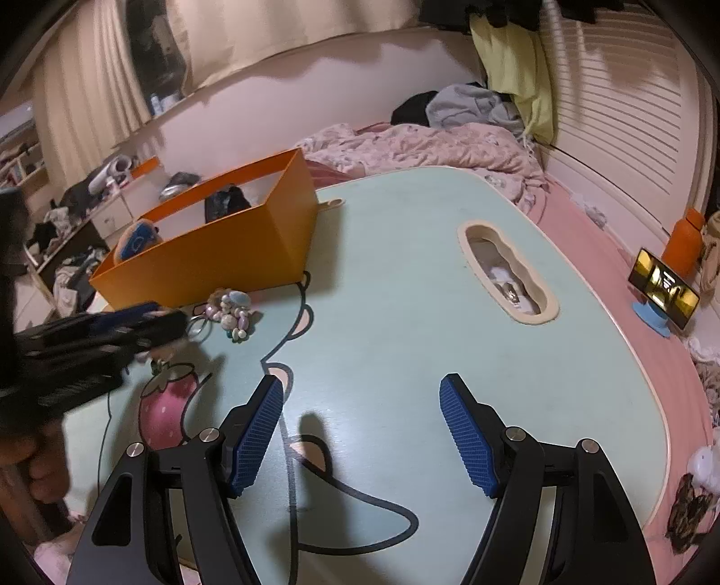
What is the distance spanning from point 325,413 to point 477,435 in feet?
0.26

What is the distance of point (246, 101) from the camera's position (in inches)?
41.19

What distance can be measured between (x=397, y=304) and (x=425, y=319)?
21mm

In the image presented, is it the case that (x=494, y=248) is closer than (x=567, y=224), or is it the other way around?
(x=494, y=248)

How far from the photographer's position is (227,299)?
0.578 feet

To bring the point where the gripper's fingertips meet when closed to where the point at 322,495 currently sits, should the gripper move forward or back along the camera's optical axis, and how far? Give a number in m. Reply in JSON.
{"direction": "back", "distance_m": 0.027}

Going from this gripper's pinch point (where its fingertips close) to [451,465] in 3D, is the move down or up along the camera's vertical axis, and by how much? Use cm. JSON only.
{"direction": "down", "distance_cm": 3.2}

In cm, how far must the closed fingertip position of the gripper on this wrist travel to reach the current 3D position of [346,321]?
4.9

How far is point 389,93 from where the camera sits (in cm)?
103.1

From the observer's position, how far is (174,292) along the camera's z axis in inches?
8.08

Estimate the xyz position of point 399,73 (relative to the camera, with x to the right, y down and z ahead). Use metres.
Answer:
(0.187, -1.094, 0.950)

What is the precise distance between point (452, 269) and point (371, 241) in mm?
72

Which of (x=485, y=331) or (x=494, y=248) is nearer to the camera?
(x=485, y=331)

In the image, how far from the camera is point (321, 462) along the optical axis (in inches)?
4.46

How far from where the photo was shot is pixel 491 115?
76.8 cm

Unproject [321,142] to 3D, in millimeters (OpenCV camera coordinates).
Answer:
(-162, -688, 1015)

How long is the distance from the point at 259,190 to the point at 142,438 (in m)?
0.26

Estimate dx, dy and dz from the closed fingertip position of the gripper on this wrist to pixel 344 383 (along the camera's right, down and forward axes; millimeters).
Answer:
(-9, 4, 11)

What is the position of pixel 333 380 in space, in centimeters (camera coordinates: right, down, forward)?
(-1.4, 4.0, 14.3)

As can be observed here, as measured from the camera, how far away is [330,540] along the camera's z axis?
8.7cm

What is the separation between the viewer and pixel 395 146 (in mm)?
853

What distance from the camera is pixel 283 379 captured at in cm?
15.0

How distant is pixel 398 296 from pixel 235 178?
8.65 inches

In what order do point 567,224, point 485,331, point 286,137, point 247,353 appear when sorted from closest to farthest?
point 485,331, point 247,353, point 567,224, point 286,137

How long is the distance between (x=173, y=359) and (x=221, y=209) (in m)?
0.12

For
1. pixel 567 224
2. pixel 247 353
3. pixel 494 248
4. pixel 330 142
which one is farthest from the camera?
pixel 330 142

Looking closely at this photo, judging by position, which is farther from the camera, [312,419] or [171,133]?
[171,133]
